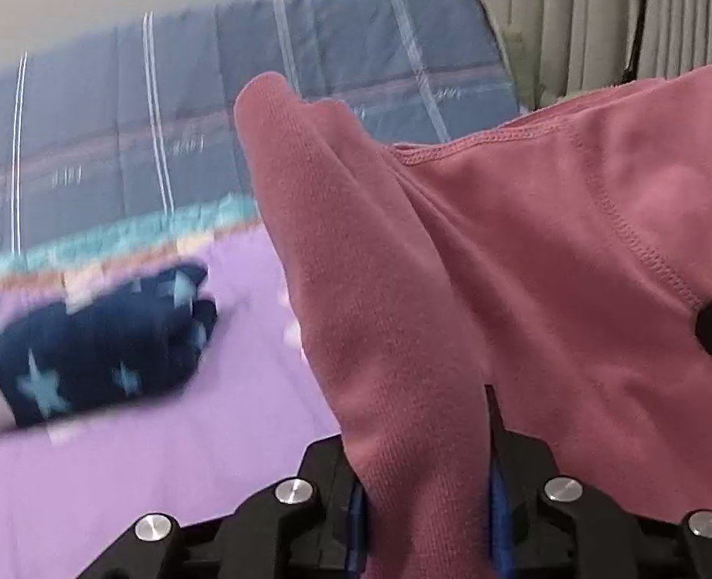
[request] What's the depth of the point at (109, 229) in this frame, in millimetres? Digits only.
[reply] 756
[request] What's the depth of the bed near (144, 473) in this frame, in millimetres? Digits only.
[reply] 300
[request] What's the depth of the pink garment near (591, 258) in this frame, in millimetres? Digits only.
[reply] 129
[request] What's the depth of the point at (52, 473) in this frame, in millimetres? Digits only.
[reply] 301
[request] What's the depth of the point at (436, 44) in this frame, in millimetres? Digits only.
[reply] 1054
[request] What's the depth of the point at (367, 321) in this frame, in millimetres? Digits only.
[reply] 91
